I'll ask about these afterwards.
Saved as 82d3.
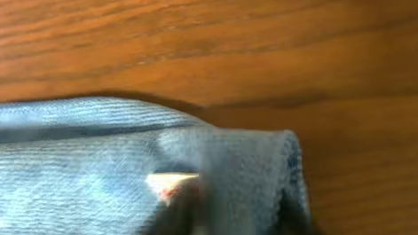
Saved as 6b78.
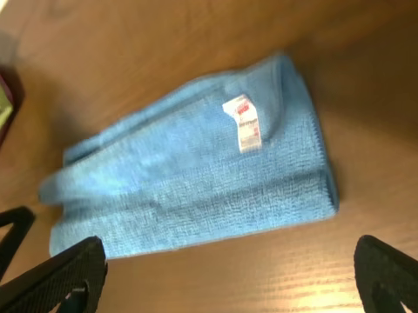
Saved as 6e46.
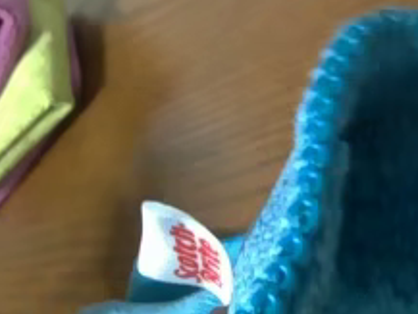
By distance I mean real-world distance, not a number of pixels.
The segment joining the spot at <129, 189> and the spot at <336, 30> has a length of 0.15 meters.
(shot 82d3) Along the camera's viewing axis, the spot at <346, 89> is 0.11 meters out.
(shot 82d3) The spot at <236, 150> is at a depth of 0.09 meters.
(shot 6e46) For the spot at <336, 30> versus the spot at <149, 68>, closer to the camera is the spot at <336, 30>.
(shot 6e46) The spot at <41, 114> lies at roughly 0.42 meters from the camera.
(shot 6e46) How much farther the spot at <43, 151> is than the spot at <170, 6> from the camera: 0.09 meters.
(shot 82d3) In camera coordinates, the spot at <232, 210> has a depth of 0.08 meters.
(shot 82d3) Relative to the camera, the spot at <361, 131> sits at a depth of 0.11 meters.
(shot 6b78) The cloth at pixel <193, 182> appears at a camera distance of 0.22 meters.
